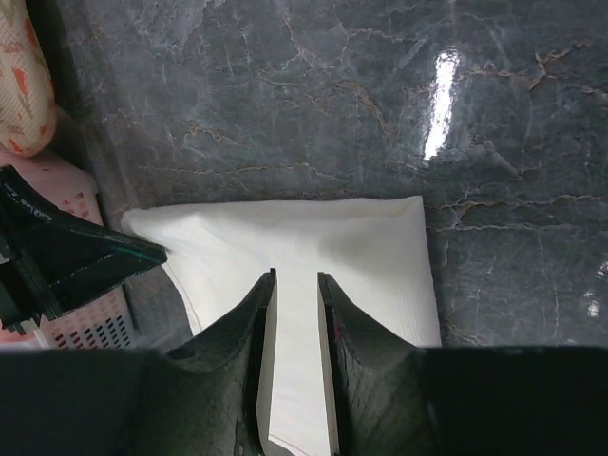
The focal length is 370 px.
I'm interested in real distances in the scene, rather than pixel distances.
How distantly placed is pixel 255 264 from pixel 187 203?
0.08 metres

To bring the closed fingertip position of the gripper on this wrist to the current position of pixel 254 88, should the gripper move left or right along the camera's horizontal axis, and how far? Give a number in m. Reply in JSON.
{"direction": "left", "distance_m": 0.022}

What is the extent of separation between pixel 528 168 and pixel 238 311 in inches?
4.13

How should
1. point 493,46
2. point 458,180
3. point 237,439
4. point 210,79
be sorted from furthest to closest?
point 210,79
point 458,180
point 493,46
point 237,439

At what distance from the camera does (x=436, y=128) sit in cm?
13.7

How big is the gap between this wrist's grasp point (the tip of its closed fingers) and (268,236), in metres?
0.07

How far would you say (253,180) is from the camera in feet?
0.71

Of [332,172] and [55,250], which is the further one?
[55,250]

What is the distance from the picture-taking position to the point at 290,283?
228 mm

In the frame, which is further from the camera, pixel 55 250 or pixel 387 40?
pixel 55 250

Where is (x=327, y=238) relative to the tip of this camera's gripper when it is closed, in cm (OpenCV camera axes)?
(1.5, -1.6, 4.3)

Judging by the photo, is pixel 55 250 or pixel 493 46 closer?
pixel 493 46

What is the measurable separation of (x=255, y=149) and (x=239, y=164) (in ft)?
0.06

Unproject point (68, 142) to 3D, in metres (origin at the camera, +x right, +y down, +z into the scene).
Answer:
(-0.241, -0.089, 0.380)

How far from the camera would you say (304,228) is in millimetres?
198

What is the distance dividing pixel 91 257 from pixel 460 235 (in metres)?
0.24

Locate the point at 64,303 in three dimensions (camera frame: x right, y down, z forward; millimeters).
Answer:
(-164, 51, 253)

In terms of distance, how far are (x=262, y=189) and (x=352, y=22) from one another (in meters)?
0.10

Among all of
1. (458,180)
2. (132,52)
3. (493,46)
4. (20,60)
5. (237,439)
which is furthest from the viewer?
(20,60)

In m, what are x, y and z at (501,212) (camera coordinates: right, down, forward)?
(0.073, -0.006, 0.135)

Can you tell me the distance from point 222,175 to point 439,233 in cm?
13.8

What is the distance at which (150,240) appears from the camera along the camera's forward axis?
0.29m

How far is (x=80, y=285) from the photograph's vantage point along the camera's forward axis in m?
0.26

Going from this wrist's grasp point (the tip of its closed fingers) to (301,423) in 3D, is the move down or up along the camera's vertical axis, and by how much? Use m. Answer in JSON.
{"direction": "down", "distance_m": 0.143}

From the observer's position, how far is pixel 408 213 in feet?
0.51

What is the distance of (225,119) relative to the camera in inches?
8.26

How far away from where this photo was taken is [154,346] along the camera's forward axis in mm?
498
